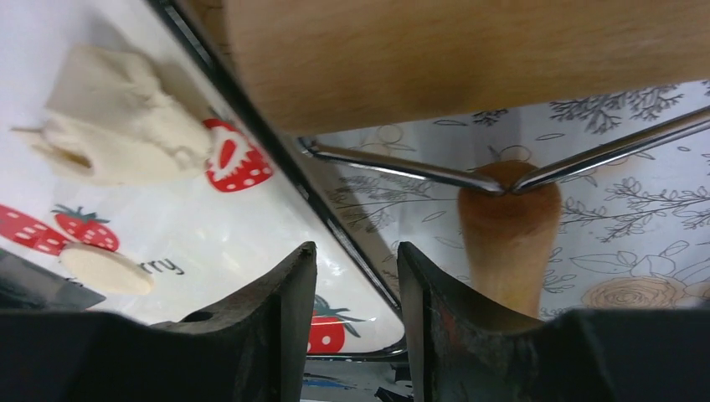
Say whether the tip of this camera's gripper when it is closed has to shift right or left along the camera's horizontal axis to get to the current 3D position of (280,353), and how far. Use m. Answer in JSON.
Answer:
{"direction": "left", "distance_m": 0.017}

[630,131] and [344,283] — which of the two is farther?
[344,283]

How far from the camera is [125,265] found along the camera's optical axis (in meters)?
0.213

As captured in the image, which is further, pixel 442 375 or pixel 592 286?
pixel 592 286

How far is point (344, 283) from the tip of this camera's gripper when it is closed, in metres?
0.051

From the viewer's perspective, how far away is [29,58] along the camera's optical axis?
114 millimetres

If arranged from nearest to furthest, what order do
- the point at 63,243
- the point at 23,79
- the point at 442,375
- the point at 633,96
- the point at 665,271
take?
the point at 442,375
the point at 633,96
the point at 23,79
the point at 665,271
the point at 63,243

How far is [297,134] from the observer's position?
80mm

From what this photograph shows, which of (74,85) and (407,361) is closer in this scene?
(74,85)

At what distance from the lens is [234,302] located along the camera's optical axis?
8.5 centimetres

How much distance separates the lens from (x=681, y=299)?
16.2 centimetres

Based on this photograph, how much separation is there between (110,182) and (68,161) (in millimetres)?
15

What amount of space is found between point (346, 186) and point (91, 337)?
0.369 feet

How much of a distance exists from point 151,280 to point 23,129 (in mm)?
117

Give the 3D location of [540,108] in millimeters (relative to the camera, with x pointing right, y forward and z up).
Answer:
(53, 104, 28)

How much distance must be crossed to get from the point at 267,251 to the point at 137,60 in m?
0.102

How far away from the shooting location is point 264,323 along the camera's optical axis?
0.071 m

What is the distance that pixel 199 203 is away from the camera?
6.29 inches

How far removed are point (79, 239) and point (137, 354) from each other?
0.217 meters

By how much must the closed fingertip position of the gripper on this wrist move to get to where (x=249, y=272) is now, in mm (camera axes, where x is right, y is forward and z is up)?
(-60, 52, -19)

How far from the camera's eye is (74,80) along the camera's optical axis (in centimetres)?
9.8

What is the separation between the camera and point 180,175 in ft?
0.418

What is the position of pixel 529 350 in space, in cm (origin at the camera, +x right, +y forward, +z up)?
(1.9, 4.1, -1.6)

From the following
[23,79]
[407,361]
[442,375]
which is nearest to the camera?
[442,375]

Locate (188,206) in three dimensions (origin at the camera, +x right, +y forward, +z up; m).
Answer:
(-0.076, 0.162, -0.001)

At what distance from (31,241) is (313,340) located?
18.2 centimetres

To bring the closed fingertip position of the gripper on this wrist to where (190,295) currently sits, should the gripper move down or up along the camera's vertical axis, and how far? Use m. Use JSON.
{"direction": "down", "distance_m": 0.041}
